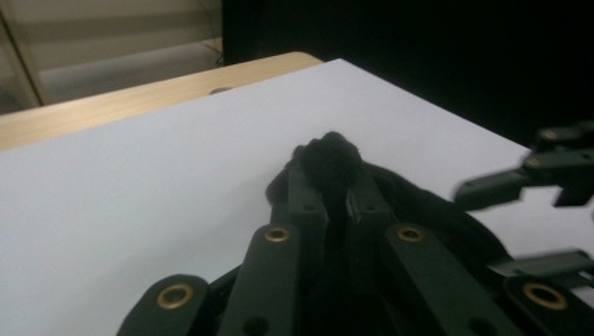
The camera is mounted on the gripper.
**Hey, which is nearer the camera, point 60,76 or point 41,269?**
That's point 41,269.

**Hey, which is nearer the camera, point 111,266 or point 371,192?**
That's point 371,192.

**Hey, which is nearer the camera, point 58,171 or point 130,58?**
That's point 58,171.

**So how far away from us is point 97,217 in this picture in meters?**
The camera is 0.239 metres from point 97,217.

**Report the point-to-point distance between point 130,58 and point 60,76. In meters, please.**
My estimate is 0.402 metres.

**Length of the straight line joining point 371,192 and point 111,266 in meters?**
0.206 metres

